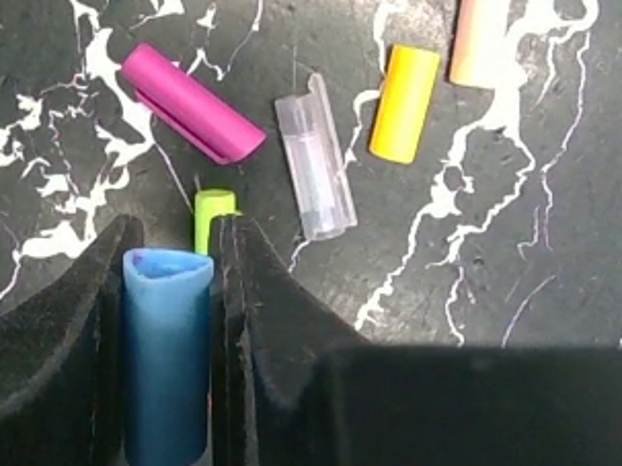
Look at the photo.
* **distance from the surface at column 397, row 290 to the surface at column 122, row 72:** 9.9 centimetres
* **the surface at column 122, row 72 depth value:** 20.9 centimetres
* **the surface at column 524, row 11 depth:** 22.1 centimetres
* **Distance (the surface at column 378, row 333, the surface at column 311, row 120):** 6.6 centimetres
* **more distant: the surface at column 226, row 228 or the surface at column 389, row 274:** The surface at column 389, row 274
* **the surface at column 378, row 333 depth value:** 24.1 centimetres
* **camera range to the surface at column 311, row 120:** 21.7 centimetres
